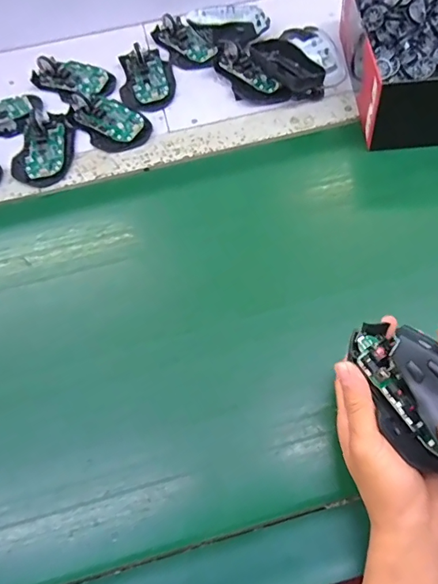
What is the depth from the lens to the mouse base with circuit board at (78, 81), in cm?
61.0
